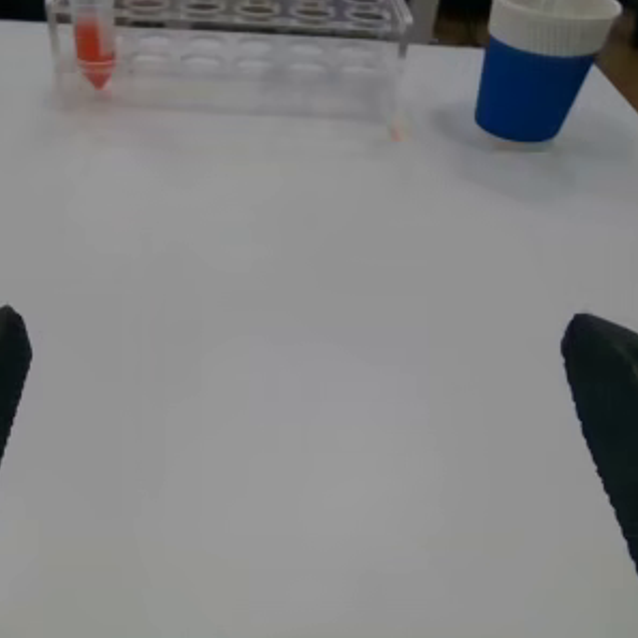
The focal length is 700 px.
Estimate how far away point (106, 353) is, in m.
0.32
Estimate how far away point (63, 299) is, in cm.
34.8
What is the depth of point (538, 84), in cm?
44.7
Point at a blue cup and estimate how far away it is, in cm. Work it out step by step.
Position in the image: (553, 16)
Edge pixels: (486, 54), (588, 69)
Size in pixels = √((588 - 486)² + (69 - 54)²) = 103 px
Actual size ≈ 6.4 cm
Depth = focal length · actual size / size in pixels = 700 · 6.4 / 103 = 43.5 cm
